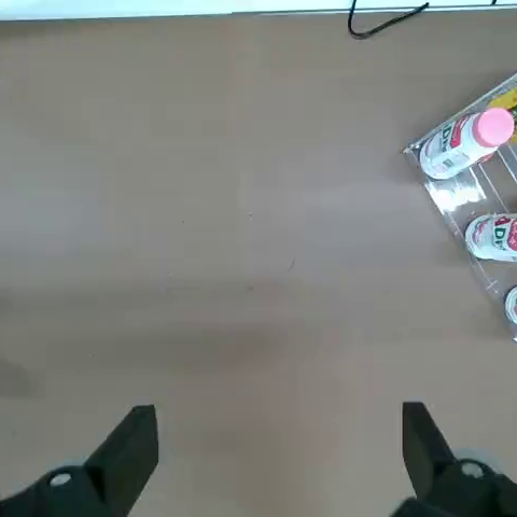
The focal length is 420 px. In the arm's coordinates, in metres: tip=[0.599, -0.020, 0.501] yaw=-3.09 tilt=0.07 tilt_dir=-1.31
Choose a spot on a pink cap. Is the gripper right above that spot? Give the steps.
Pink cap: pixel (492, 128)
Where the gripper would land: (307, 281)
Gap right in the image: about 0.202 m
Gap up in the image: about 0.180 m
Image right, in the arm's axes = (cos(yaw), sin(yaw)) = (cos(-3.09), sin(-3.09)) = (-0.999, -0.052)
Image up, in the arm's axes = (-sin(yaw), cos(yaw)) = (0.052, -0.999)
Move = gap right * image right + gap up * image up = 0.202 * (-0.999, -0.052) + 0.180 * (0.052, -0.999) = (-0.192, -0.190) m
Target = tip + move = (0.599, -0.020) + (-0.192, -0.190) = (0.407, -0.210) m
Length of the move = sqrt((-0.192)^2 + (-0.190)^2) = 0.270 m
Lined up (within 0.02 m)? 0.270 >= 0.02, so no
